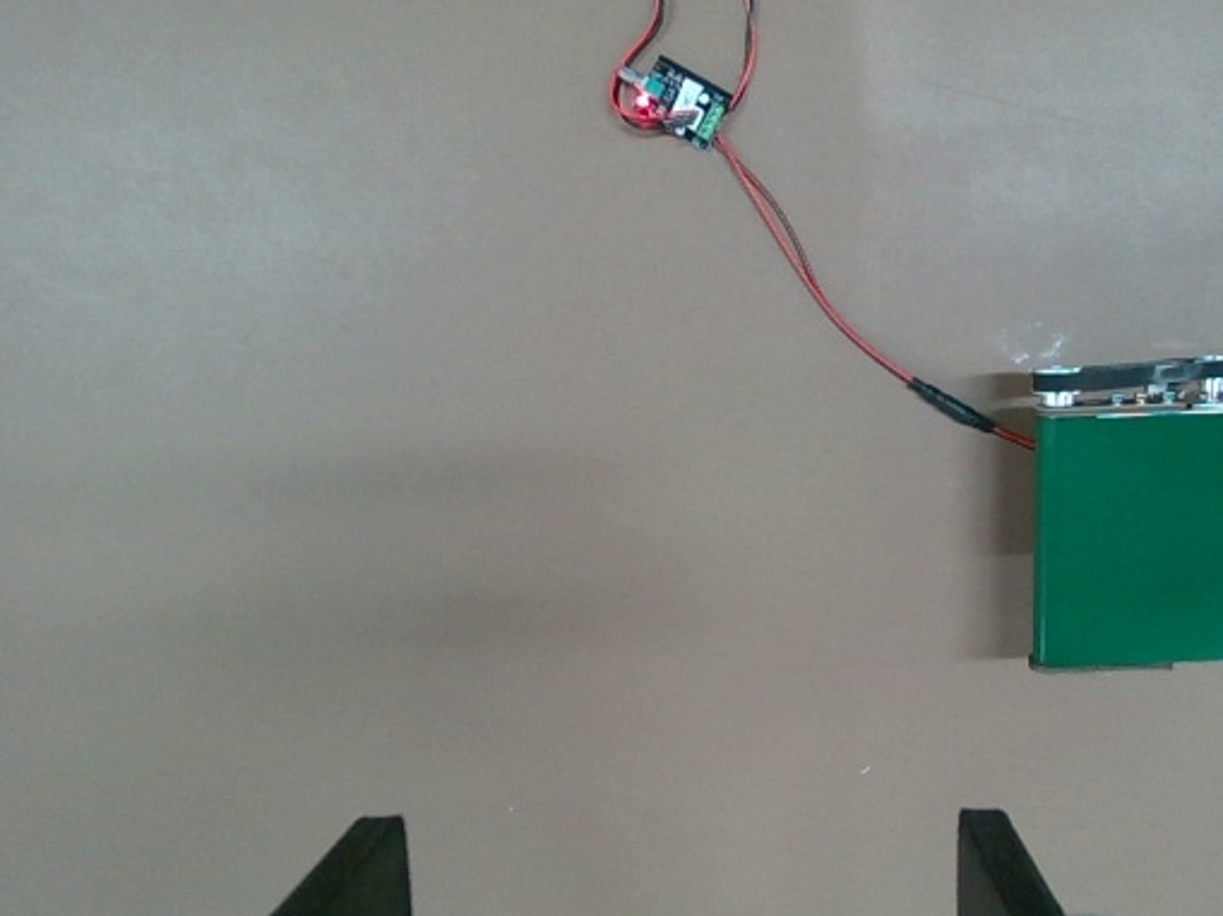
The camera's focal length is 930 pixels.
I'm about to grab the small circuit board at pixel x=678, y=92. How wide is it? -> 3.4 centimeters
What's the overall length of the small circuit board at pixel x=678, y=92? -> 4.9 centimeters
